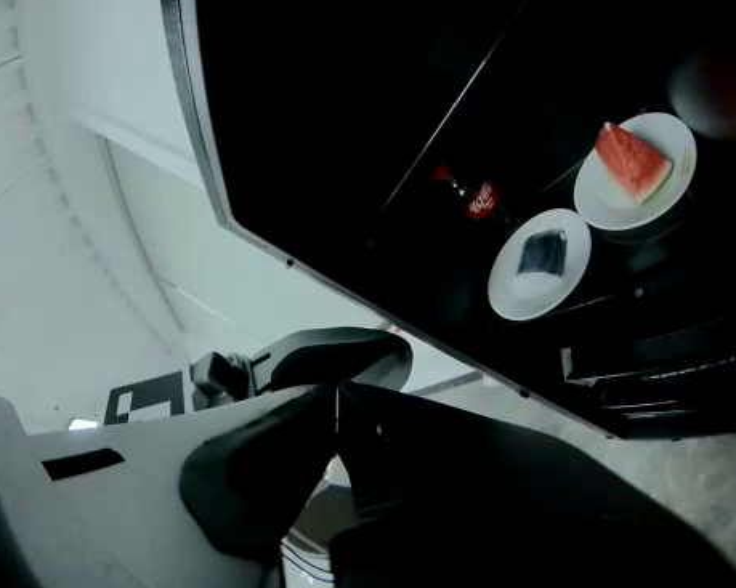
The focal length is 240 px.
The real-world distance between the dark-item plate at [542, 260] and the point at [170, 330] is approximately 4.2 metres.
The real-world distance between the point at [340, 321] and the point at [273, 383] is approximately 1.2 metres.
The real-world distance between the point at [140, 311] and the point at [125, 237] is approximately 1.3 metres.
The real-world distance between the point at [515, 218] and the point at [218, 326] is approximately 2.7 metres.
